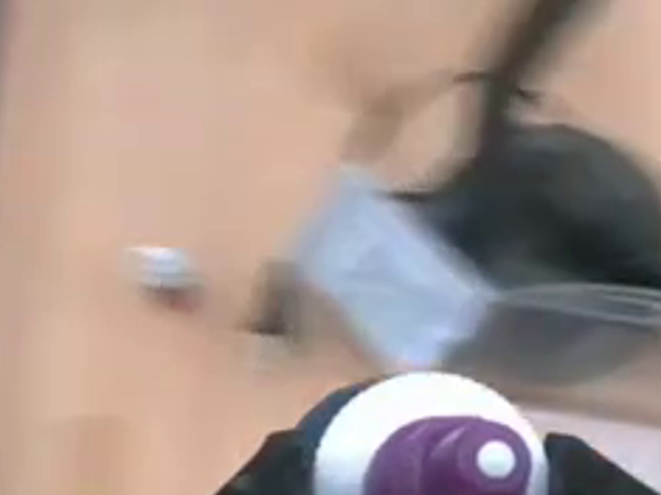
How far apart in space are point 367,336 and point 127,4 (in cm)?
25.5

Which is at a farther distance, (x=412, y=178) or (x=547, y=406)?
(x=412, y=178)

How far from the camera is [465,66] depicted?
0.515 meters

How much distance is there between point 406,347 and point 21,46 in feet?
0.960

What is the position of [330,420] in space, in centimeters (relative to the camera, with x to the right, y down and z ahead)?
(0.0, 2.0, 10.5)

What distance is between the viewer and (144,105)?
0.519 metres

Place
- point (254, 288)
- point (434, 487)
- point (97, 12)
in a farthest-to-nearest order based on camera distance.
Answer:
1. point (97, 12)
2. point (254, 288)
3. point (434, 487)

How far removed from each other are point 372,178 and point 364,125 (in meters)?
0.033

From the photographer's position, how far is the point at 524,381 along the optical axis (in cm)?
43.8

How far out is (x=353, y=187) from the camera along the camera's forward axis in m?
0.433

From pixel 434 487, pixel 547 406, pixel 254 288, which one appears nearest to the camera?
pixel 434 487

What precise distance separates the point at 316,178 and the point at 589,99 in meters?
0.153

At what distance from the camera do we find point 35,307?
473 mm

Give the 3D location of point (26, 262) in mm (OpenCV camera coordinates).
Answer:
(-160, 9, 484)

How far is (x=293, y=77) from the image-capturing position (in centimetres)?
52.0

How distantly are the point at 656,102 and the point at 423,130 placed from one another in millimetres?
126

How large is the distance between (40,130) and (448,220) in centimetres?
23.4

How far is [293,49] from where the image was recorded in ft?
1.729

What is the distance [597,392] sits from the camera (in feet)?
1.428

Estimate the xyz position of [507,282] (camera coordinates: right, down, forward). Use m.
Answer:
(0.084, 0.017, 0.436)

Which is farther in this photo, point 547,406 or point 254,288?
point 254,288

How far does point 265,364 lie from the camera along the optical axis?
1.481ft
